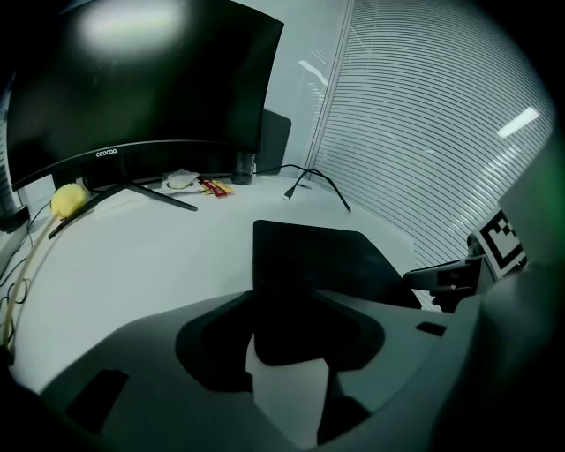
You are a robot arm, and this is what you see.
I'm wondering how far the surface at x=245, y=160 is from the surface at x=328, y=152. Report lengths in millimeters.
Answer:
462 mm
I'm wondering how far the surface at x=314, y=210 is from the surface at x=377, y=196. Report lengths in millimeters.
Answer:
355 mm
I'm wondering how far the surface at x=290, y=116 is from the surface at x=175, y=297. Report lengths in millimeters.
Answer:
665 mm
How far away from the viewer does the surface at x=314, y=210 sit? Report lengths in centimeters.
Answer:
33.8 cm
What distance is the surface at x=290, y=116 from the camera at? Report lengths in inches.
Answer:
18.4 in
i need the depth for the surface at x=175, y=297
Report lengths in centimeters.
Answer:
9.6 cm
